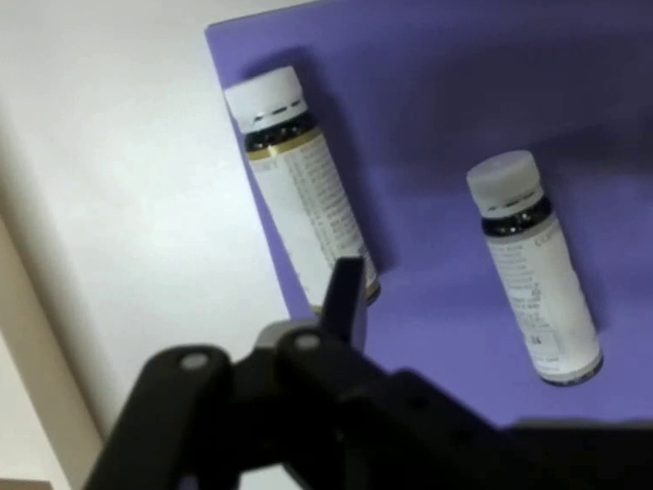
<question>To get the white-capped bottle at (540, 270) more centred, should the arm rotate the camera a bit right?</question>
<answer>Yes</answer>
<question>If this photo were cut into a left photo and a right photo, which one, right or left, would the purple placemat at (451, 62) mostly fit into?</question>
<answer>Right</answer>
